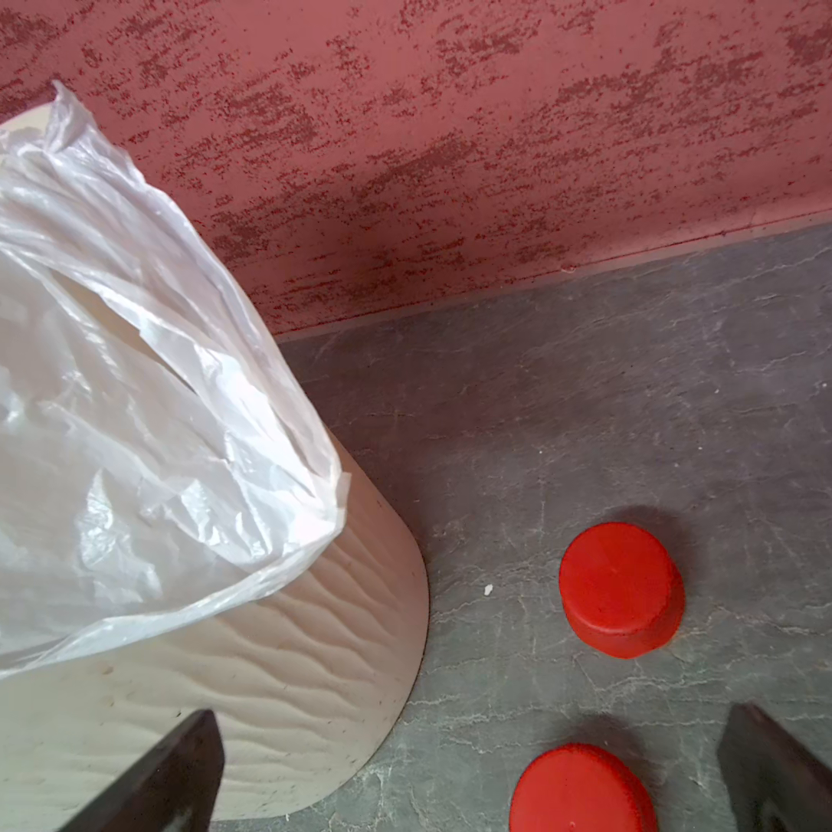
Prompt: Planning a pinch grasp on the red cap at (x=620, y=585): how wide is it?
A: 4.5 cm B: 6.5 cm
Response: B

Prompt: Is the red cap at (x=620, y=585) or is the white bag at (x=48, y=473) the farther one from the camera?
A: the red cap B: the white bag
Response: A

